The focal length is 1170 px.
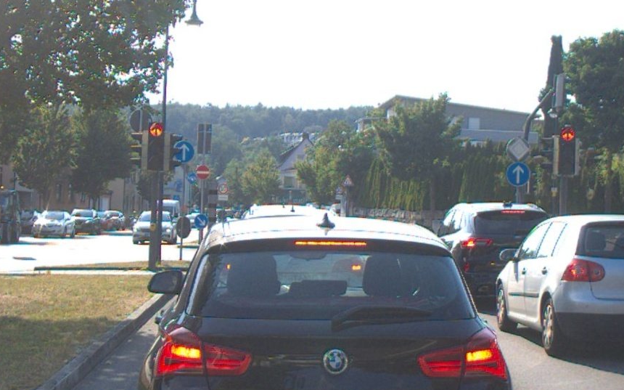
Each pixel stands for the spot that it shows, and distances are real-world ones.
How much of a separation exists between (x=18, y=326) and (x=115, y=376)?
3.37m

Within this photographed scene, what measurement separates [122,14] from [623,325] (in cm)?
805

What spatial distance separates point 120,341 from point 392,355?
27.4 feet

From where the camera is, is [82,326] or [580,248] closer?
[580,248]

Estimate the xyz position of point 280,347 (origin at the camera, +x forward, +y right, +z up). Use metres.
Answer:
(4.85, -0.13, -0.60)

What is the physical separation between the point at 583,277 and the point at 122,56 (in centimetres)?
715

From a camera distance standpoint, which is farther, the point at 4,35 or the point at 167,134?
the point at 167,134

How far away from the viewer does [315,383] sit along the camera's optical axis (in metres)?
4.85

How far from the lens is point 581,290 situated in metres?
12.2

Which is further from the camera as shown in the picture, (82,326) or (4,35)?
(4,35)

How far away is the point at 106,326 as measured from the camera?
1379 centimetres

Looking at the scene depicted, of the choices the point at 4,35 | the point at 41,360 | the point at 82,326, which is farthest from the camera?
the point at 4,35

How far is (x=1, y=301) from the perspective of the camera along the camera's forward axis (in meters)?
16.8

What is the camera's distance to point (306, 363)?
16.1 feet

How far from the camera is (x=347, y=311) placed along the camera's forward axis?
498cm

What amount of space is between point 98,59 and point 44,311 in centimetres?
334

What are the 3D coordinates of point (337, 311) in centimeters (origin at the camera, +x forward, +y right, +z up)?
(499, 11, -47)

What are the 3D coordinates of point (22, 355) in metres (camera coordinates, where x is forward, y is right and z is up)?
(10.76, -2.67, -1.41)

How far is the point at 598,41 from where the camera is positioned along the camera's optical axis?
180 feet

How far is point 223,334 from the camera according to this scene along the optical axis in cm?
491

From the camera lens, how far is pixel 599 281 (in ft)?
39.8

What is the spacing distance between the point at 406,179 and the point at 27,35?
47.3 m

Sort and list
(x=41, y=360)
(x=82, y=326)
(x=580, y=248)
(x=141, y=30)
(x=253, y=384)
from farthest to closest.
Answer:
1. (x=141, y=30)
2. (x=82, y=326)
3. (x=580, y=248)
4. (x=41, y=360)
5. (x=253, y=384)
